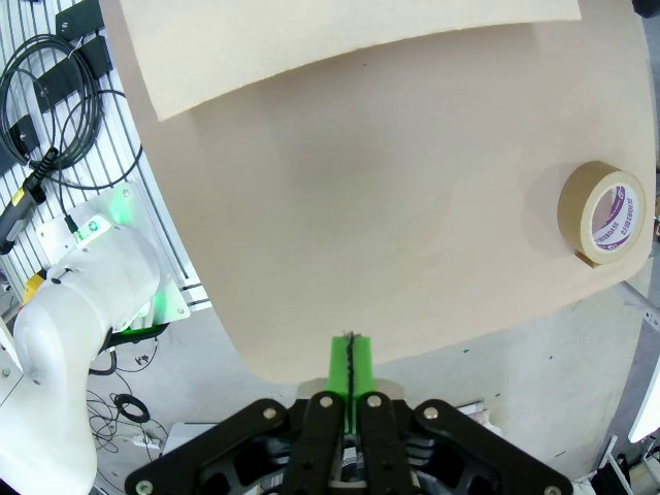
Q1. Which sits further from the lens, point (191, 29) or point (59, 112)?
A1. point (59, 112)

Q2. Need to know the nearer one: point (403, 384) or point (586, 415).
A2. point (403, 384)

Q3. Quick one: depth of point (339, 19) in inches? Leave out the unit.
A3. 7.9

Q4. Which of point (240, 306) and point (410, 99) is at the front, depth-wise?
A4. point (410, 99)

